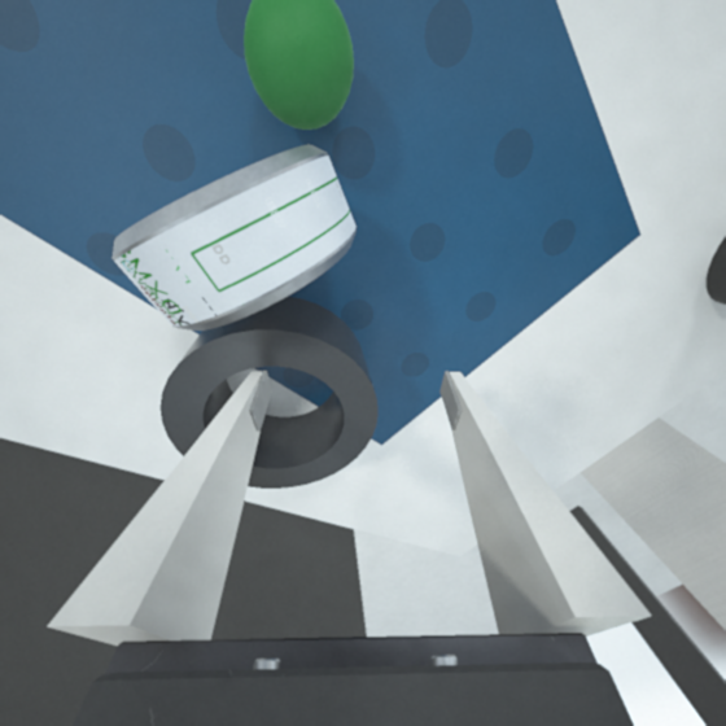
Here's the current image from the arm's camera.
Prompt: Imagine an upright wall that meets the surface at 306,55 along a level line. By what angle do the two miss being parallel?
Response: About 80 deg

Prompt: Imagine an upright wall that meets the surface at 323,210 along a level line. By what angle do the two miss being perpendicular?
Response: About 51 deg

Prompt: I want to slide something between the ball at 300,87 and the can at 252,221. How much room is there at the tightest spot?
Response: About 1.0 cm

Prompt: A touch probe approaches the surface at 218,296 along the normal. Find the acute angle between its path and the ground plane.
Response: About 81 deg

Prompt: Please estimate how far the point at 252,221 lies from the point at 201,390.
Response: About 9.8 cm

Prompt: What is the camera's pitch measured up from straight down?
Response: About 33 deg

